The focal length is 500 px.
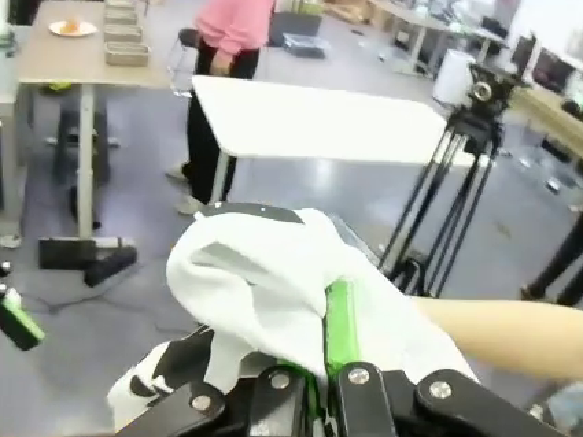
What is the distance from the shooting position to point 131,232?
2400 millimetres

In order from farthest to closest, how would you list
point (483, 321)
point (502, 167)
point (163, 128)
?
point (502, 167) > point (163, 128) > point (483, 321)

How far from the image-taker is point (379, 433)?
0.280 feet

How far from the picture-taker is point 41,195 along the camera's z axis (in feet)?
7.90

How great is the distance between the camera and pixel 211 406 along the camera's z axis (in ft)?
0.31

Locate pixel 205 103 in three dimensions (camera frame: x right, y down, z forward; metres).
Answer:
(-0.308, -0.399, 1.705)

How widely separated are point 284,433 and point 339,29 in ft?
23.42

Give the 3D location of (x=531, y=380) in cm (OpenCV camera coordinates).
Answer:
(115.7, 81.5, 216.7)

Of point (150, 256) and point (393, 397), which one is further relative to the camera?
point (150, 256)

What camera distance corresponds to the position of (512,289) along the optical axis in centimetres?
277.5

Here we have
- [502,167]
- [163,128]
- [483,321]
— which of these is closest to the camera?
[483,321]

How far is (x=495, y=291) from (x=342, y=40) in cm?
450.5

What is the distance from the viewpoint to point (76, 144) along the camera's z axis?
270.1 centimetres

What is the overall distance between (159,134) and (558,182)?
135.13 inches

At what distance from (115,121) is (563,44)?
541.6cm

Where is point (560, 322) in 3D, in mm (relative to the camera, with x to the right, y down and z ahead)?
(293, 120, 487)

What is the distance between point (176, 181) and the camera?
286.2cm

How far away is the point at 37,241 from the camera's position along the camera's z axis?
7.032ft

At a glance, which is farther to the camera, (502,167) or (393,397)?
(502,167)

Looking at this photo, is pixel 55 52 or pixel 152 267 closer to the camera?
pixel 55 52

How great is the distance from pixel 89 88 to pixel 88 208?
570 mm

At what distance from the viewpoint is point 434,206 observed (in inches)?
133.40

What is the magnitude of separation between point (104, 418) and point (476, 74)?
157.1 cm
